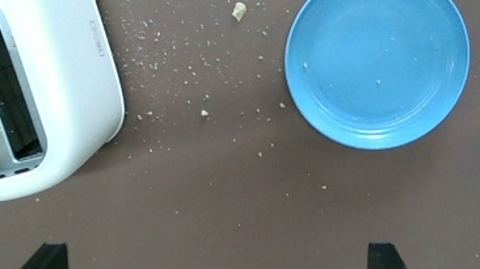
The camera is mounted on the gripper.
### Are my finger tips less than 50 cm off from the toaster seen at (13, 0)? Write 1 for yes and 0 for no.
1

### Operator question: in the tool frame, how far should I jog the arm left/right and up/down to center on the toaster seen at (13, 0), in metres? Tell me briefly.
Move 0.180 m to the left and 0.090 m up.

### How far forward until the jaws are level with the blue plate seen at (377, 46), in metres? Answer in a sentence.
Counting only the direction the gripper points, the blue plate seen at (377, 46) is ahead of the jaw tips by 0.398 m.

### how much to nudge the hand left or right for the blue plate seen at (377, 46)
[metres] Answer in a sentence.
The lateral offset of the blue plate seen at (377, 46) from the gripper fingertips is 0.146 m to the right.

